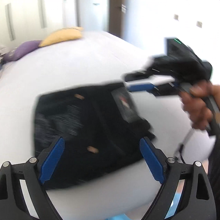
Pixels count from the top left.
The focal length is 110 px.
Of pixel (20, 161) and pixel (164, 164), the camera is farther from pixel (20, 161).
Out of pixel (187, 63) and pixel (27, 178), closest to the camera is pixel (27, 178).
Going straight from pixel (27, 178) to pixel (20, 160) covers 26cm.
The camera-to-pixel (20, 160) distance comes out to 20cm.
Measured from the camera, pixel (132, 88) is 23cm away.
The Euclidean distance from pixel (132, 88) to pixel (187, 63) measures 13cm.
